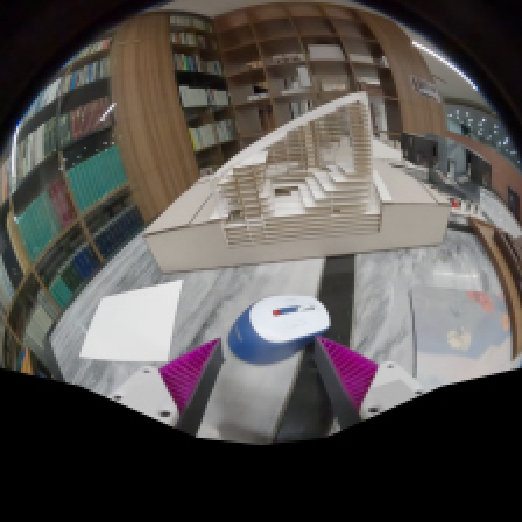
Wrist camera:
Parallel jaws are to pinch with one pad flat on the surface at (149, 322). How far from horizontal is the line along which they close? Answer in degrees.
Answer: 90
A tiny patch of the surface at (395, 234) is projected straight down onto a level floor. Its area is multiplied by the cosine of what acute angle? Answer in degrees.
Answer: 90
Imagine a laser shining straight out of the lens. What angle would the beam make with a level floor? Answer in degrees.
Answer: 36
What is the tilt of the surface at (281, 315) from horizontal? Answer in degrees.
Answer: 5
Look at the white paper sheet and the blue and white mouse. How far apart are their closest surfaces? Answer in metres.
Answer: 0.086
